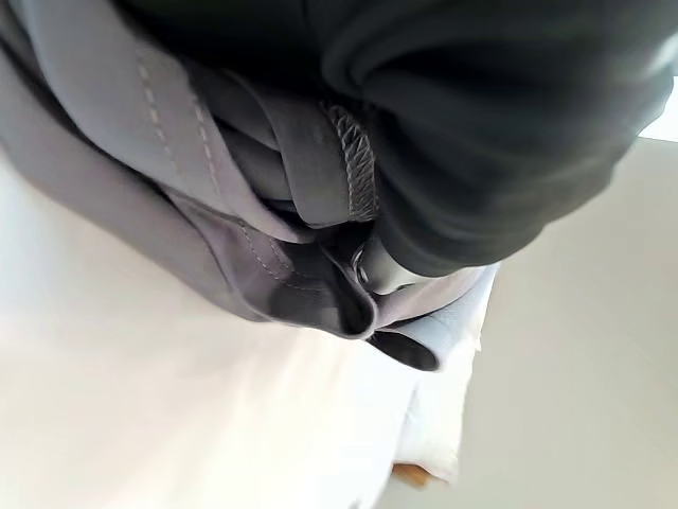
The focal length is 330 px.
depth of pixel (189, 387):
14 cm.
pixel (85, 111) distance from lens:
8 cm.
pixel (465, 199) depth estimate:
7 cm.
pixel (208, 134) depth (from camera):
8 cm.
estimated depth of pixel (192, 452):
15 cm.
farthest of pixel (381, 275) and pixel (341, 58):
Pixel (381, 275).
